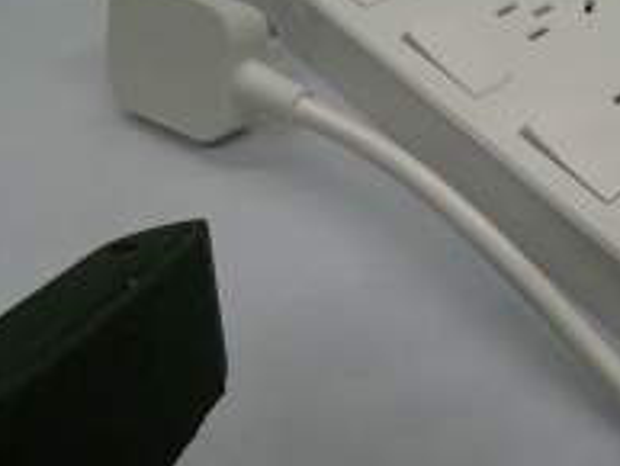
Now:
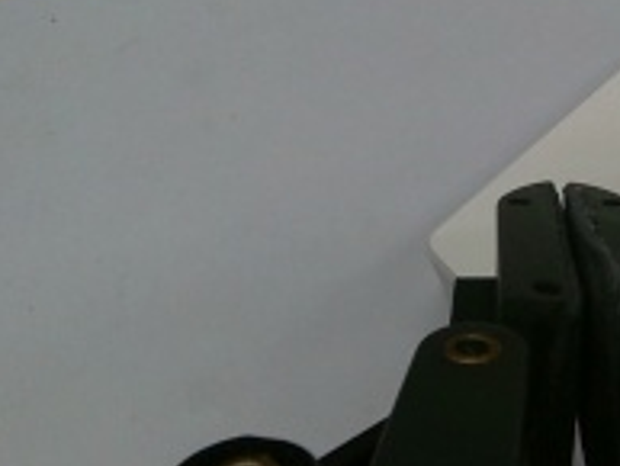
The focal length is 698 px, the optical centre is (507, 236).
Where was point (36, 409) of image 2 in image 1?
out of view
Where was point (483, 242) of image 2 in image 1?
out of view
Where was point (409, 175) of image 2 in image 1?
out of view
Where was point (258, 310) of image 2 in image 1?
out of view
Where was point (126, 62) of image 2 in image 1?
out of view
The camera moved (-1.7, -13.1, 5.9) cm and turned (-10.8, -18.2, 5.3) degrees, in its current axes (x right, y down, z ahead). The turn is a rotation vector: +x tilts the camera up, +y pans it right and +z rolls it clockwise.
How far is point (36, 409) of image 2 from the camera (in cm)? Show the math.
Same point in image 1: out of view, so can't triangulate
Depth by eye: about 16.7 cm
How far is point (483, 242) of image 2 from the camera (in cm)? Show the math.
Same point in image 1: out of view, so can't triangulate
Depth by eye: about 13.9 cm
